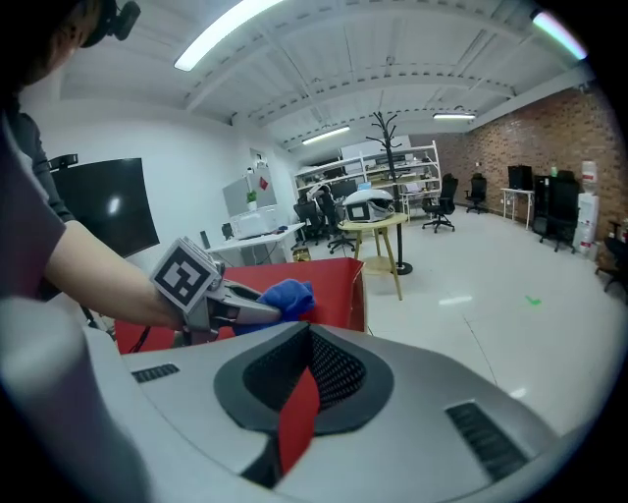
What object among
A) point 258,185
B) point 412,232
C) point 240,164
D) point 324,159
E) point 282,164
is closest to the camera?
point 258,185

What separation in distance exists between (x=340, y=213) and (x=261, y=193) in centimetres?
128.9

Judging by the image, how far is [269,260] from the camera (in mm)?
1993

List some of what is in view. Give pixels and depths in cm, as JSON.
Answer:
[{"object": "cloth", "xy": [288, 295], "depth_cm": 23.0}]

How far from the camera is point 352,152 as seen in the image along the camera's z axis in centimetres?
441.1

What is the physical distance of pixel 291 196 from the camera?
399.5 centimetres

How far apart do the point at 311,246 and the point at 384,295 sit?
2.144 meters

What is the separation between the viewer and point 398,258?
159.6cm

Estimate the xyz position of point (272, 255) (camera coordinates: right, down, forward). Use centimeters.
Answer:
(-55.9, 9.0, 204.5)

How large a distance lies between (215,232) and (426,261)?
2.794 meters

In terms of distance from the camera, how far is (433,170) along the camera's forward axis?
313.9 cm

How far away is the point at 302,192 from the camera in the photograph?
4.170 meters

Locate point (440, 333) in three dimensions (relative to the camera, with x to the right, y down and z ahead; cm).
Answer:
(94.1, 61.7, 79.8)

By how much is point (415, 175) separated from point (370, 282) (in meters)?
3.285

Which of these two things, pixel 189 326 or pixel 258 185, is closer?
pixel 189 326

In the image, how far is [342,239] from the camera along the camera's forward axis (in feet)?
8.847

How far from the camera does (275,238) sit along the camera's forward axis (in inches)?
44.86

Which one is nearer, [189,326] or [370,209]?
[189,326]
